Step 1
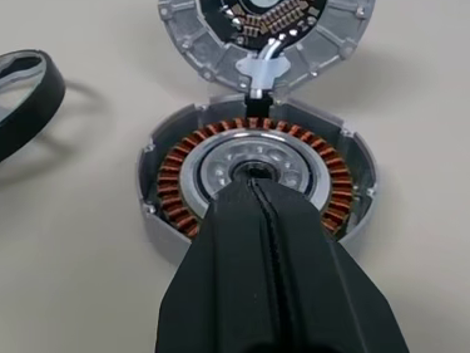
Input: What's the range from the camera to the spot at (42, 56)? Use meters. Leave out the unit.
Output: 0.230
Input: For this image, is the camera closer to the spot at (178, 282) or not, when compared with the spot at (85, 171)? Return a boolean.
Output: True
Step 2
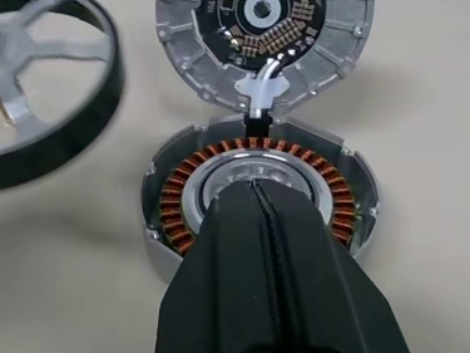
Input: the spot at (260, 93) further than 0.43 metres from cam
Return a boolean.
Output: False
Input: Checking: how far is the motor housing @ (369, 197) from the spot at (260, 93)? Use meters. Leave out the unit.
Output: 0.064
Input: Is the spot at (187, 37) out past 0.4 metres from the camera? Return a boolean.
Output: False
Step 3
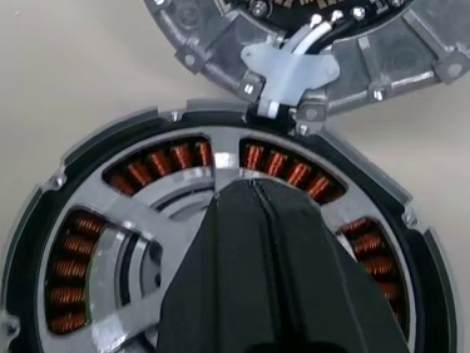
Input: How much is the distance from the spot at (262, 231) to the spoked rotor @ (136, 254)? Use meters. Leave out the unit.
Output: 0.038
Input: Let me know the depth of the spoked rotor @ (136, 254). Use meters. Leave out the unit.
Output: 0.105
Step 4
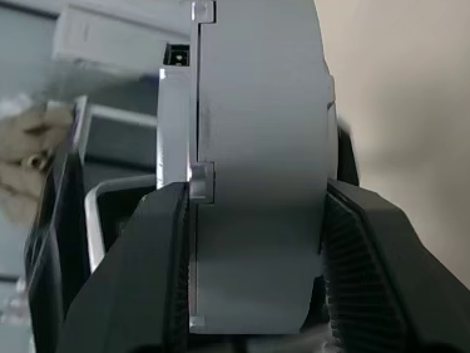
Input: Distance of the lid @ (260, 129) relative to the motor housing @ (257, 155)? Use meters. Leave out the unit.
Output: 0.004
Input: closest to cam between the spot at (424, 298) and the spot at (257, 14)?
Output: spot at (424, 298)
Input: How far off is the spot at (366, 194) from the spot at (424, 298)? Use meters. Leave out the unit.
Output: 0.024
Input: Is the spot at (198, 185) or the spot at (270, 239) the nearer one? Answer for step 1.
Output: spot at (270, 239)
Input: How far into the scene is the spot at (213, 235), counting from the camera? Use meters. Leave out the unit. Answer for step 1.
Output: 0.075
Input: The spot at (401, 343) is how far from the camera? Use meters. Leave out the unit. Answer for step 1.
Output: 0.065
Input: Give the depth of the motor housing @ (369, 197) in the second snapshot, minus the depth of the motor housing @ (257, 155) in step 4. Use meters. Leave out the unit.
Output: 0.110
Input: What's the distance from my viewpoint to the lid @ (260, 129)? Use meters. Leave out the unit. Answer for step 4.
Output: 0.088
